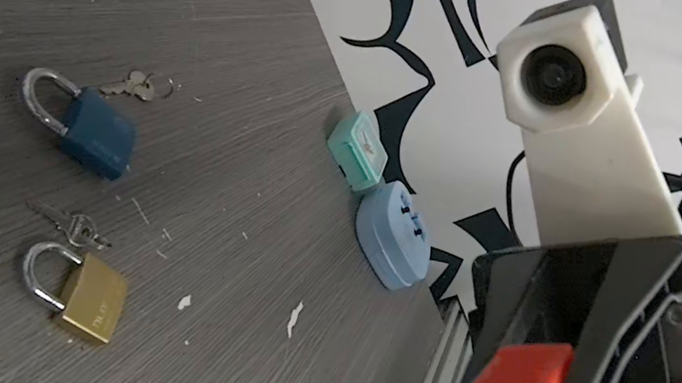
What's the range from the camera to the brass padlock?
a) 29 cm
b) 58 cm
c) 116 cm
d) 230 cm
a) 29 cm
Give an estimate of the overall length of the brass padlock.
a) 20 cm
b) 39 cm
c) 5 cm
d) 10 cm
c) 5 cm
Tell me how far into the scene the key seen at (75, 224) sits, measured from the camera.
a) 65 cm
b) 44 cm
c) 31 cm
c) 31 cm
